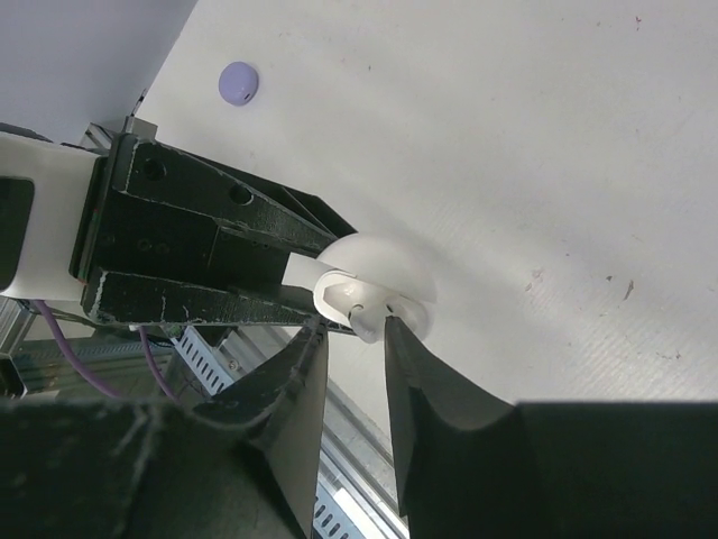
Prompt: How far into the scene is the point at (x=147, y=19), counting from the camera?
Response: 0.617 m

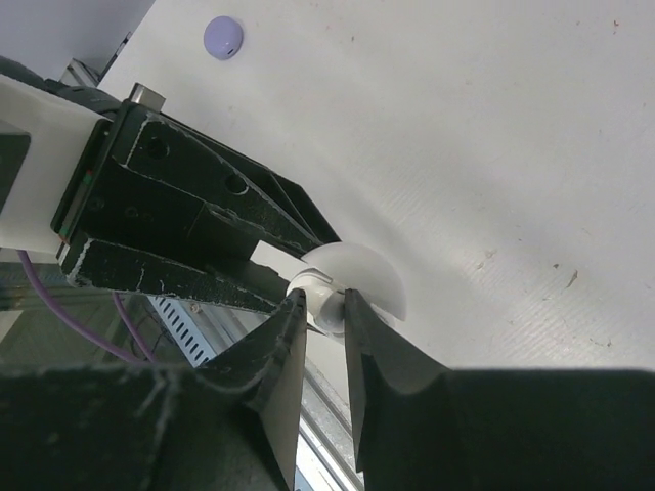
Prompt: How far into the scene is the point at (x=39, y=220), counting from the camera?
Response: 0.151 m

